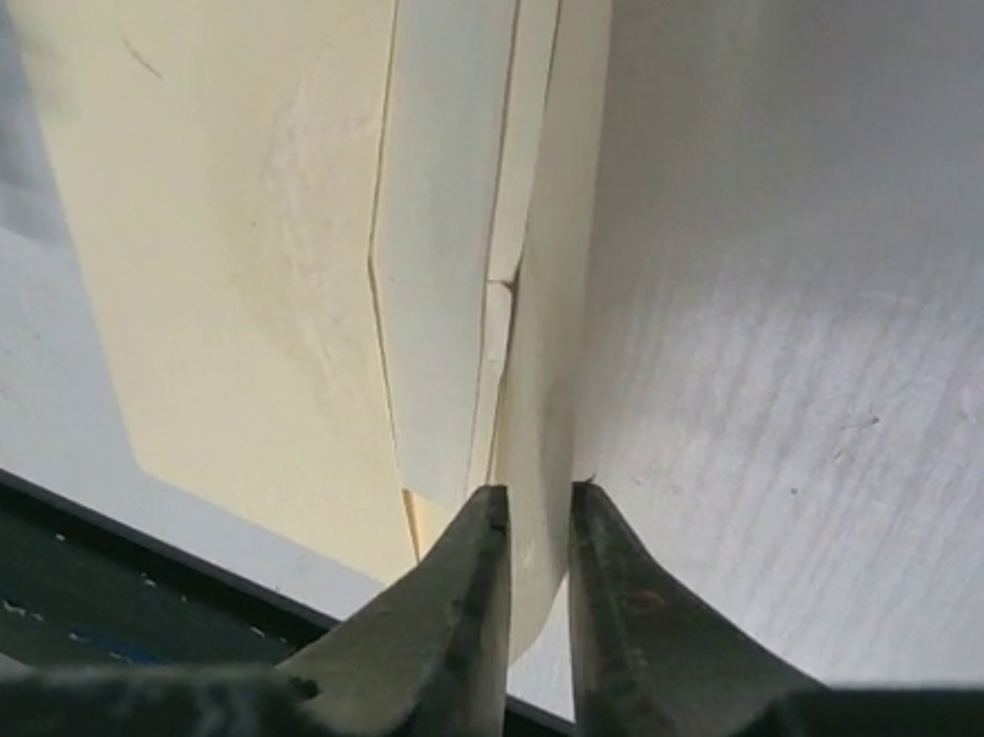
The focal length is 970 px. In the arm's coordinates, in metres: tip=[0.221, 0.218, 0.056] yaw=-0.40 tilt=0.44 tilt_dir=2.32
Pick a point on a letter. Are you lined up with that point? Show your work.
Letter: pixel (447, 180)
Going straight down, the gripper lands at: (629, 347)
Offset right in the image ≈ -0.030 m
Offset up in the image ≈ 0.033 m
Image right, in the arm's axes = (cos(yaw), sin(yaw)) = (cos(-0.40), sin(-0.40)) = (0.921, -0.389)
Image up, in the arm's axes = (-sin(yaw), cos(yaw)) = (0.389, 0.921)
Move = offset right · image right + offset up · image up = -0.030 · (0.921, -0.389) + 0.033 · (0.389, 0.921) = (-0.015, 0.042) m
New position = tip + move = (0.221, 0.218) + (-0.015, 0.042) = (0.206, 0.260) m
Distance to move = √((-0.015)² + 0.042²) = 0.045 m
Lined up (within 0.02 m)? 0.045 ≥ 0.02, so no
